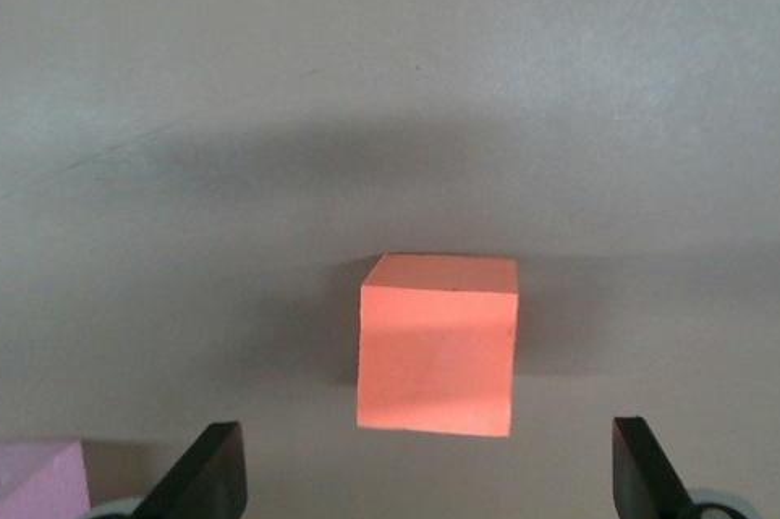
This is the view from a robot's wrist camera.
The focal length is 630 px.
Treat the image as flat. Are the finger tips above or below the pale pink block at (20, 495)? Above
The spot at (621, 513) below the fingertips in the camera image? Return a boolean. True
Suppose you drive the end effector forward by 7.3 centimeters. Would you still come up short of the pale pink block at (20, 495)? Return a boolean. True
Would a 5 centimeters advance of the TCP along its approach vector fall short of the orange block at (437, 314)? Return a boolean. True
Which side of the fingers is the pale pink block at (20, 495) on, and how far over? 19.4 centimeters to the left
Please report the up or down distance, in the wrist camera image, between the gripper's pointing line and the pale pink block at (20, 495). 8.8 centimeters down
